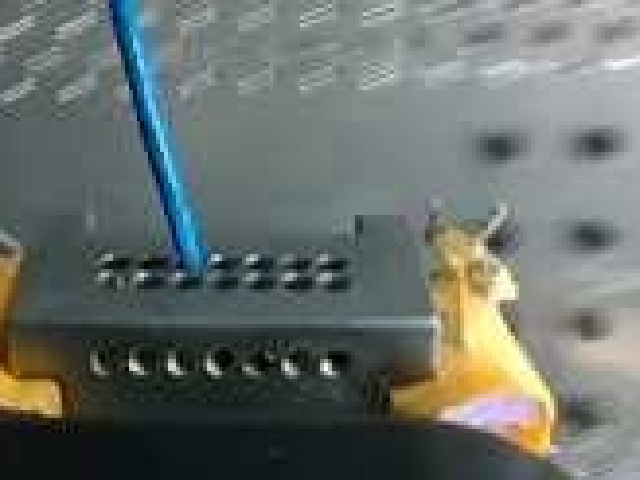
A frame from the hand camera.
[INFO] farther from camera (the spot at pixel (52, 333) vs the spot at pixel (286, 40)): The spot at pixel (286, 40).
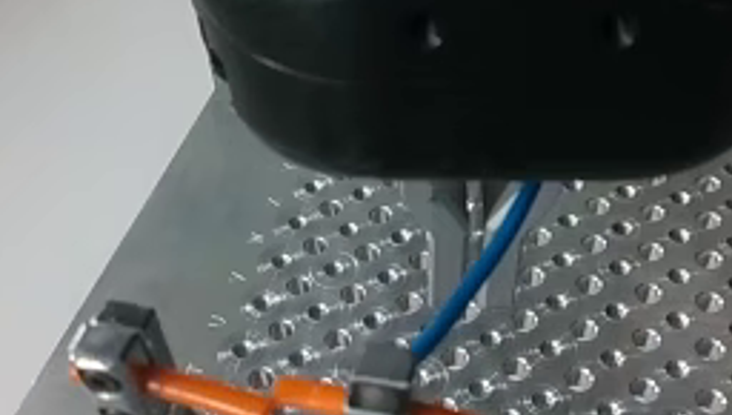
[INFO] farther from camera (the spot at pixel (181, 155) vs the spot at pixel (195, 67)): The spot at pixel (195, 67).
